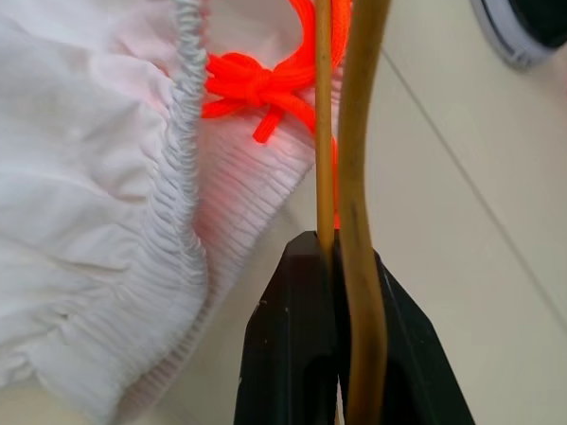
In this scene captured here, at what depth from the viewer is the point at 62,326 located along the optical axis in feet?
0.277

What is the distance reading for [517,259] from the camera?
0.240 metres

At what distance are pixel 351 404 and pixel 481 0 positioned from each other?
1.098 feet

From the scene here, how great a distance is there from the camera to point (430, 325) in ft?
0.216

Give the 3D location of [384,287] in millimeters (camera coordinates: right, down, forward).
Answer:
(19, 14, 69)

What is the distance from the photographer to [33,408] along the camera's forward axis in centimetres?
8.7

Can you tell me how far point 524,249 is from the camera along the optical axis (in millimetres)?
246

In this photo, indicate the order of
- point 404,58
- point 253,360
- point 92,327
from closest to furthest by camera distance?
point 253,360 < point 92,327 < point 404,58

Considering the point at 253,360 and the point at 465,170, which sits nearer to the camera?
the point at 253,360

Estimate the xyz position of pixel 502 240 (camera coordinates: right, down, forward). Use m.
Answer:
(0.141, 0.018, 0.237)

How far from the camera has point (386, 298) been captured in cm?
6.8

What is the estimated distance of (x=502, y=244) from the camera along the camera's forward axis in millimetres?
236

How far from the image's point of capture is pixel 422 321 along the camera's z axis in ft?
0.217

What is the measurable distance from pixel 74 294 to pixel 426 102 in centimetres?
21.7

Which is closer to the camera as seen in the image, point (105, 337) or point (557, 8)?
point (105, 337)

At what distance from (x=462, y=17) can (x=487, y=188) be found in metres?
0.140

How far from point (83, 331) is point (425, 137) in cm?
20.3
